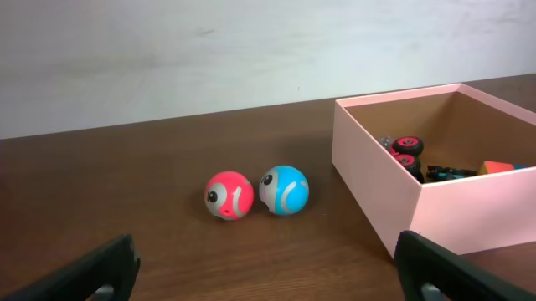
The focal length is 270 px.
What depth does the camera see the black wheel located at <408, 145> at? 33 cm.
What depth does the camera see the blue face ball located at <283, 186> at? 30 cm.
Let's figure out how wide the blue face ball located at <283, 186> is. That'd be about 6 cm.
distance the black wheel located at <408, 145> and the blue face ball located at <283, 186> roughly 16 cm
